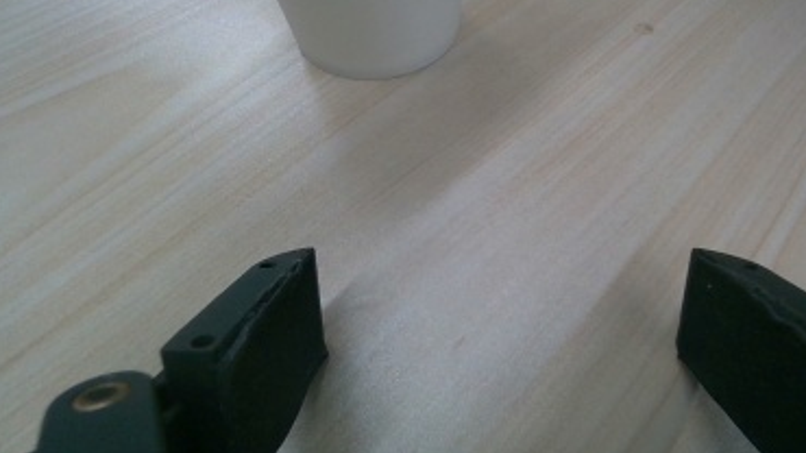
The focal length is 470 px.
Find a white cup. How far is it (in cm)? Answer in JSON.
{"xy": [373, 31], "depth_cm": 12.9}
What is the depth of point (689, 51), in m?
0.15
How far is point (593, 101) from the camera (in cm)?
14.0
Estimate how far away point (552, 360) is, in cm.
10.2
